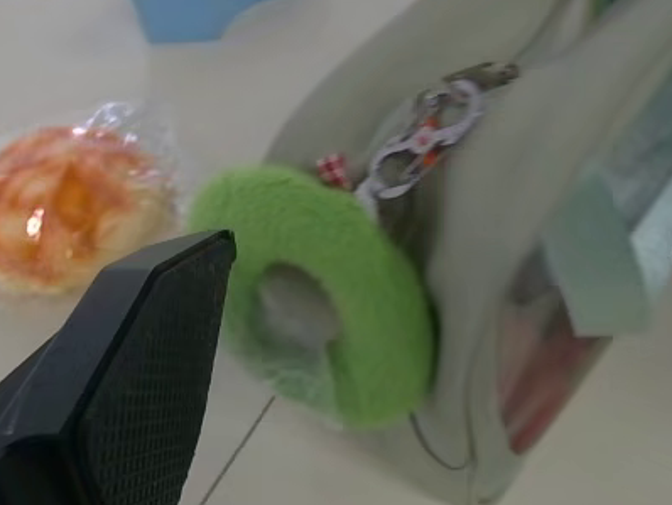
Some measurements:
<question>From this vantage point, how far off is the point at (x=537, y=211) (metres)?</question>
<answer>0.151 meters</answer>
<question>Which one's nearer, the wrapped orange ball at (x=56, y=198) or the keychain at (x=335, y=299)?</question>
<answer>The keychain</answer>
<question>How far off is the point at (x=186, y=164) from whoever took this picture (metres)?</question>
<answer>0.373 meters</answer>
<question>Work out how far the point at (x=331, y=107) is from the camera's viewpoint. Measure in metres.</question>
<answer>0.178 meters</answer>
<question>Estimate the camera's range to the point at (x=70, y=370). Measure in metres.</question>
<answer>0.066 meters</answer>
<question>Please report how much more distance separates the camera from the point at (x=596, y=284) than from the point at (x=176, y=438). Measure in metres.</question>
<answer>0.108 meters</answer>
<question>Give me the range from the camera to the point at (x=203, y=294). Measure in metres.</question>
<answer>0.089 meters</answer>
